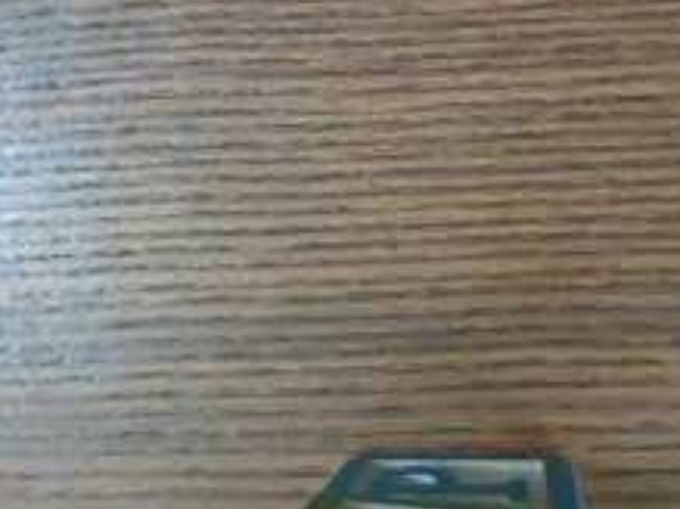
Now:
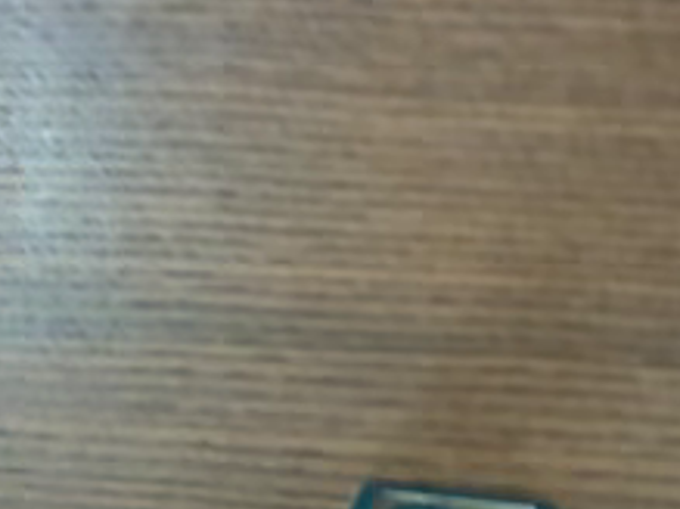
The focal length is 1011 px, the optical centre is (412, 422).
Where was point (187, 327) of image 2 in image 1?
[169, 345]
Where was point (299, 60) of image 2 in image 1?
[267, 47]
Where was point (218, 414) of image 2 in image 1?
[209, 437]
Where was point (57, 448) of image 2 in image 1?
[40, 488]
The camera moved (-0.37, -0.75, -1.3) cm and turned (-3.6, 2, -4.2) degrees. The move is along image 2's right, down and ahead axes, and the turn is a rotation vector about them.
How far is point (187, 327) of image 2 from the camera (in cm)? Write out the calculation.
In image 1: (169, 345)
Lens distortion: small
Corrected for the turn = (169, 345) rotated by (3.6, -2, 4.2) degrees = (138, 261)
Shift in y = 261 - 327 = -66 px
Pixels from centre = 261 - 422 = -161 px
Depth = (focal length · move down - pixels from centre · move ahead) / shift = (1011 · (-0.75) - (-161) · (-1.3)) / (-66) = (-758.25 - 209.3) / (-66) = -967.55 / (-66) = 14.7 cm
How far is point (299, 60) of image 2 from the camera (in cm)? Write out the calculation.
In image 1: (267, 47)
Lens distortion: small
Corrected for the turn = (267, 47) rotated by (3.6, -2, 4.2) degrees = (258, -41)
Shift in y = -41 - 60 = -101 px
Pixels from centre = -41 - 422 = -463 px
Depth = (focal length · move down - pixels from centre · move ahead) / shift = (1011 · (-0.75) - (-463) · (-1.3)) / (-101) = (-758.25 - 601.9) / (-101) = -1360.15 / (-101) = 13.5 cm
